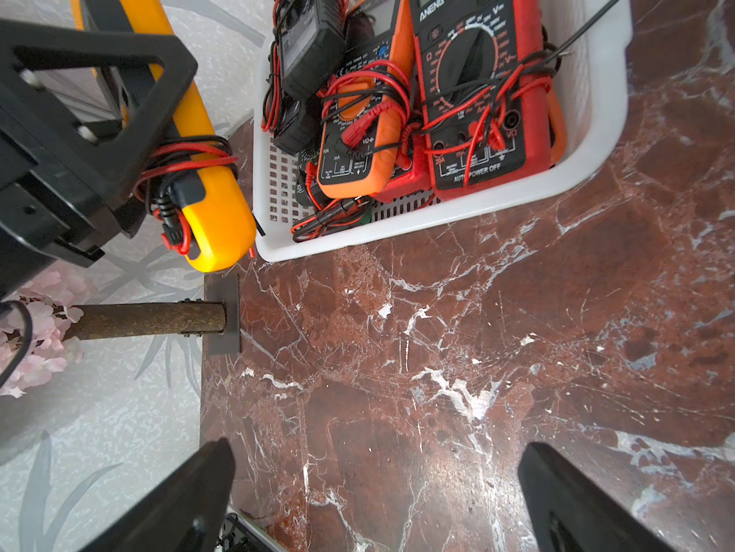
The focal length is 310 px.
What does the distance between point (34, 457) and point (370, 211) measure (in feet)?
2.482

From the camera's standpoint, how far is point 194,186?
16.0cm

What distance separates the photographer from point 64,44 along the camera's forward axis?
4.89 inches

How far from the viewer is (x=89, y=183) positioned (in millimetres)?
120

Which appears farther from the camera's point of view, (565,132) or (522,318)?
(522,318)

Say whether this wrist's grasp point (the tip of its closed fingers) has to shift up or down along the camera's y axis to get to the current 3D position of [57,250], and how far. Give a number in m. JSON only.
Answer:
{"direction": "up", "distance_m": 0.061}

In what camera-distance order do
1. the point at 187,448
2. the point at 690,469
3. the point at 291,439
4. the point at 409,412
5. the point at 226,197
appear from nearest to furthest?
1. the point at 226,197
2. the point at 690,469
3. the point at 409,412
4. the point at 291,439
5. the point at 187,448

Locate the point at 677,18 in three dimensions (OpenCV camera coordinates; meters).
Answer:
(0.217, -0.167, 0.213)

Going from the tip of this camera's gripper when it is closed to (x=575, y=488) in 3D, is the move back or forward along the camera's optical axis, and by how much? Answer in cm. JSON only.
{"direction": "back", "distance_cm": 2.4}

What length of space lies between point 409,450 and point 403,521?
7.3 centimetres

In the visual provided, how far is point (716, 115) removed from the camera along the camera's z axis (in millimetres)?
198

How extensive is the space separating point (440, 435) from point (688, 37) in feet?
1.157

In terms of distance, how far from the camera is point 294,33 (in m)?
0.283

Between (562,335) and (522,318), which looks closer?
(562,335)

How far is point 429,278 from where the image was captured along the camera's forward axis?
0.334 metres

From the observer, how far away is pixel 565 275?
250 millimetres

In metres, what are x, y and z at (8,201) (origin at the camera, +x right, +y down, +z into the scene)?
(-0.126, -0.024, 0.111)

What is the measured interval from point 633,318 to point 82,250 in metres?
0.337

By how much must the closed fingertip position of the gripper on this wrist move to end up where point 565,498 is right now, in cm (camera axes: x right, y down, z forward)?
(4.5, -0.1, -2.2)

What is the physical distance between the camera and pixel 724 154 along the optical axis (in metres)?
0.195

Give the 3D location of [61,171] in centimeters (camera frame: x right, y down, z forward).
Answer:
(-11.2, -3.6, 11.6)

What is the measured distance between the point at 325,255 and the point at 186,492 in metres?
0.386

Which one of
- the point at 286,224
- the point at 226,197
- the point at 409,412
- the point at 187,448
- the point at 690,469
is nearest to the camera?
the point at 226,197

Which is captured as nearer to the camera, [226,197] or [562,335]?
[226,197]

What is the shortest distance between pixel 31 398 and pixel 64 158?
2.402 ft

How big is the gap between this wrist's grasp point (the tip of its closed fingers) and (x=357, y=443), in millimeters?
329

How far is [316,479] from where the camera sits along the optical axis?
0.435m
